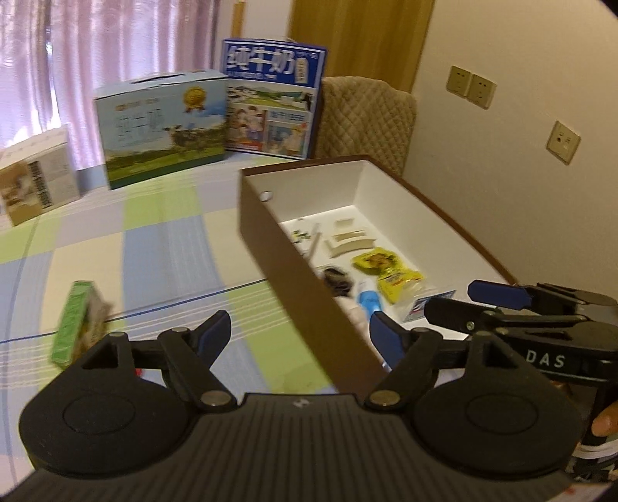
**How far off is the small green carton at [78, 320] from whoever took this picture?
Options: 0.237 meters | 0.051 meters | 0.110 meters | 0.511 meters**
0.237 meters

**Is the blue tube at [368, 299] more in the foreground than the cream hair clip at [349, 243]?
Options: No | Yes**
Yes

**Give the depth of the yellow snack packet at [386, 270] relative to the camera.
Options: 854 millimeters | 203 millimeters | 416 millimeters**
416 millimeters

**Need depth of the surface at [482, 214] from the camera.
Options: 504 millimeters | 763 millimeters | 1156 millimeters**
763 millimeters

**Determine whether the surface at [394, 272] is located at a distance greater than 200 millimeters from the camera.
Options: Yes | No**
Yes

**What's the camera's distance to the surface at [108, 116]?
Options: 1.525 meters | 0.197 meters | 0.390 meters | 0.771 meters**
0.390 meters

